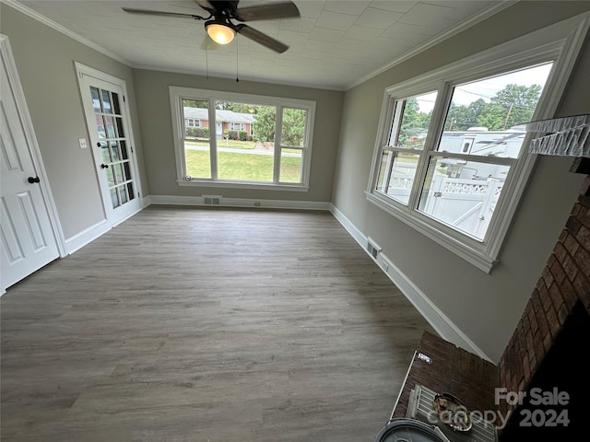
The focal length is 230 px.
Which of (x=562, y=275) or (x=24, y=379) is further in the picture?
(x=24, y=379)

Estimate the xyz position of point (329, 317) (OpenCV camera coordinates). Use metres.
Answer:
(0.32, 0.90, 2.19)

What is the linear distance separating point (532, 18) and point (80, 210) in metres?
4.72

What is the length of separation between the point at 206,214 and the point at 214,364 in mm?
3307

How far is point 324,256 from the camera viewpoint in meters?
3.33

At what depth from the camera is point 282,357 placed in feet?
5.74

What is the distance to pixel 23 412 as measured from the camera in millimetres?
1298

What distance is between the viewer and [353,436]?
1.30 meters

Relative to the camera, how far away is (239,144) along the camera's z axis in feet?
15.8

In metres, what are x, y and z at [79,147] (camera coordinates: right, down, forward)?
(-2.76, -0.94, 2.99)

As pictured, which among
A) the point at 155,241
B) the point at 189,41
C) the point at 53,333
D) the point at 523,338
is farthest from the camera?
the point at 155,241

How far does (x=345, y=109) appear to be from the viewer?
15.3 feet

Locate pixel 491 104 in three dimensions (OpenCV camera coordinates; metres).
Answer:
(1.54, -0.91, 1.82)

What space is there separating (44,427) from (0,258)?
1798mm

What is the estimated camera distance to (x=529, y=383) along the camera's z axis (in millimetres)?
1008

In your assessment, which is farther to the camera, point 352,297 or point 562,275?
point 352,297

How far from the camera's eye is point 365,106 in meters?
3.81

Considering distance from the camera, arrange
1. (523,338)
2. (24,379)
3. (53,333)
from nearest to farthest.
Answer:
(523,338) → (24,379) → (53,333)

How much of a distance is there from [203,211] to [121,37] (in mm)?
2764

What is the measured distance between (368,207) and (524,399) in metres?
2.80

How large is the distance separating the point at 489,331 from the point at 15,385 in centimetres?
314

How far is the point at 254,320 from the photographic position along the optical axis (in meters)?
2.08

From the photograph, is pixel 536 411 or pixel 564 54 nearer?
pixel 536 411
